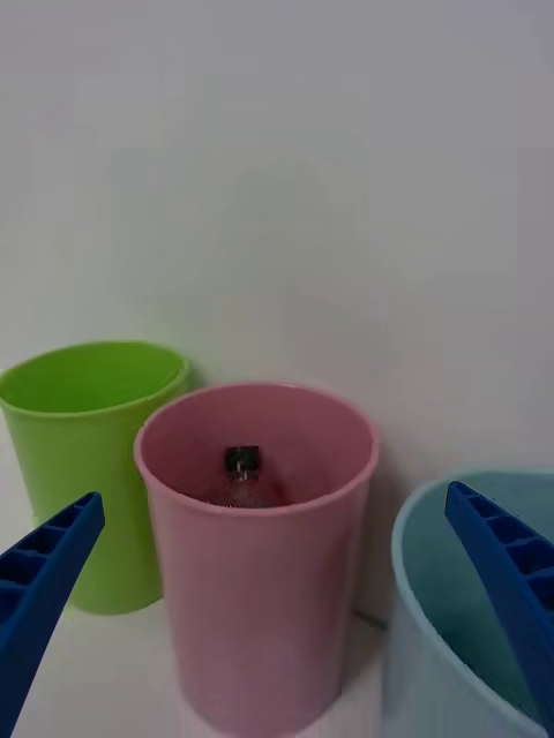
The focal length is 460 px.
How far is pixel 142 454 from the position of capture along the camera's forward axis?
0.963ft

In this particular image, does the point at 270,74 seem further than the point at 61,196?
No

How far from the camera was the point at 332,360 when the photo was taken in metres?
0.36

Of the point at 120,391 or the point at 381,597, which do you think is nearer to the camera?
the point at 381,597

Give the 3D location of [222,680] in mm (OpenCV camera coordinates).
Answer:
(-35, 215, 312)

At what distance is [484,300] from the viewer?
28.0cm

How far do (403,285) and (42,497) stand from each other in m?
0.34

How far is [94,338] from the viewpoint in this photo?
0.55 m

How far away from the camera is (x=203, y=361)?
0.45m

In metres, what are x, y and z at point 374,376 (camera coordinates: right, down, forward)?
(0.077, 0.003, 0.342)

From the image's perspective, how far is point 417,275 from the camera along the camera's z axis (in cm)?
29.8

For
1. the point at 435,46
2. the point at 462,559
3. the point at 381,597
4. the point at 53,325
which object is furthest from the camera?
the point at 53,325

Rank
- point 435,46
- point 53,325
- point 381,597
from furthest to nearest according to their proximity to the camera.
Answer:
point 53,325 → point 381,597 → point 435,46

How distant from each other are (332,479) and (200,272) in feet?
0.70

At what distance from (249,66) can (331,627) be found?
1.313ft

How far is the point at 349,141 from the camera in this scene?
0.29 m

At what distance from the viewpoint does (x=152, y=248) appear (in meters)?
0.44

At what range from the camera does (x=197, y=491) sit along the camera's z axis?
1.247 ft

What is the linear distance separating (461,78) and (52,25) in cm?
38.3

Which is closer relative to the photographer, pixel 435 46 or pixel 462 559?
pixel 435 46

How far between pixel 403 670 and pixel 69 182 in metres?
0.51

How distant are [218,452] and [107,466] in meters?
0.09

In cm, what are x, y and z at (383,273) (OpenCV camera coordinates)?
(7.6, -6.8, 31.1)
